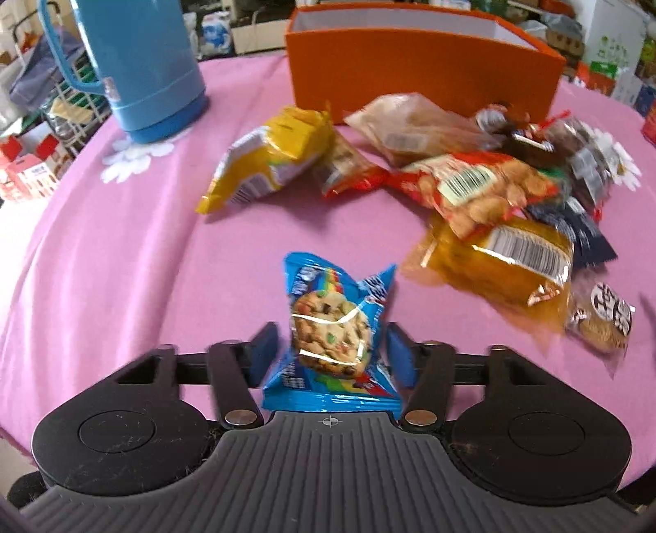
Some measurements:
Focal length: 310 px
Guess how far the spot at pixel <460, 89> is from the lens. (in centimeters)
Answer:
24.1 centimeters.
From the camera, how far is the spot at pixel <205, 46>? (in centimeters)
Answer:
121.9 centimeters, roughly.
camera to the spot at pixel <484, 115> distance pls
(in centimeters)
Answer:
21.3 centimeters or so.
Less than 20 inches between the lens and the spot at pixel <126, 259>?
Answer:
Yes
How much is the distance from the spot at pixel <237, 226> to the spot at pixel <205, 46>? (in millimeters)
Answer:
Straight line: 1596 millimeters.
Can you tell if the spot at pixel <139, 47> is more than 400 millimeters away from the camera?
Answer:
No
